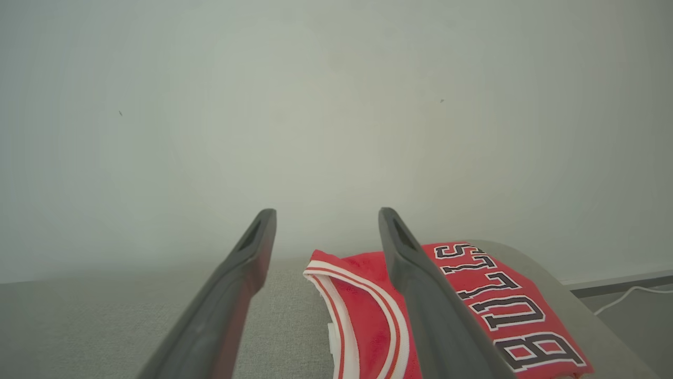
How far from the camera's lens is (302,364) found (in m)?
0.22

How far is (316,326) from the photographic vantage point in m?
0.25

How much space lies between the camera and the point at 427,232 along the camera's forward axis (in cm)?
42.2
